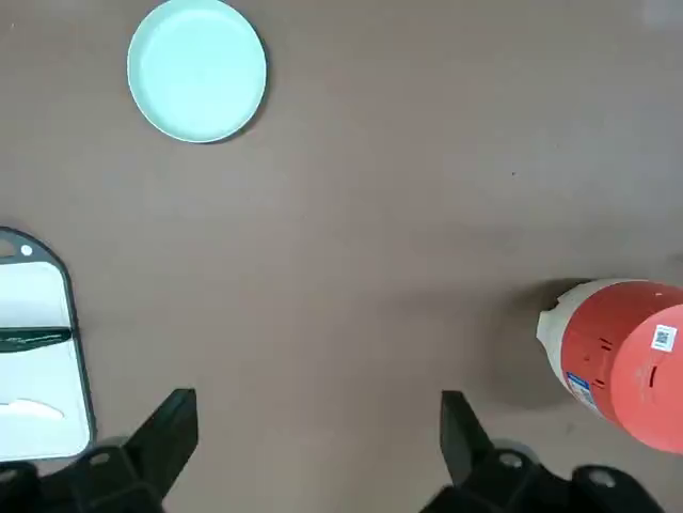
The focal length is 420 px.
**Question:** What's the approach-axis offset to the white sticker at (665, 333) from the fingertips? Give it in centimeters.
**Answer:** roughly 26.8 cm

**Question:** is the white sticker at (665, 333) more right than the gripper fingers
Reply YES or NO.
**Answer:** YES

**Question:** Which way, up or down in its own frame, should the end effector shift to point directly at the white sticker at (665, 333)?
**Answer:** down

